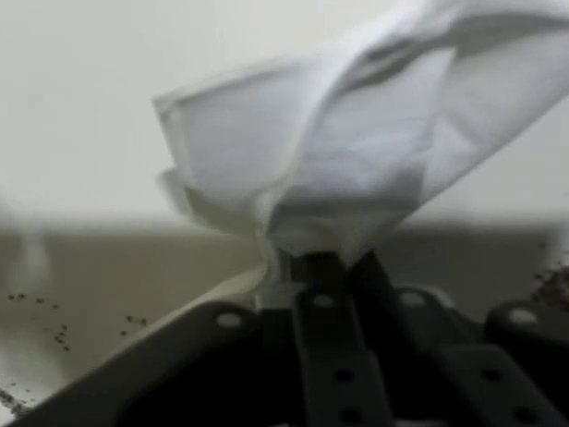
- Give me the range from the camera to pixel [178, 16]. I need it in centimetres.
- 14.2 centimetres.
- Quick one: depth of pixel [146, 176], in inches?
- 6.4 inches.
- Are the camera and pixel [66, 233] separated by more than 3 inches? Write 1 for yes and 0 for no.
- 1
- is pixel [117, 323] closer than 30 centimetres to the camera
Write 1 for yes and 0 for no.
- 1
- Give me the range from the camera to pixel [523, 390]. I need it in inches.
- 3.9 inches.
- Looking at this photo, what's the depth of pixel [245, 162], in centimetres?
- 14.8 centimetres.
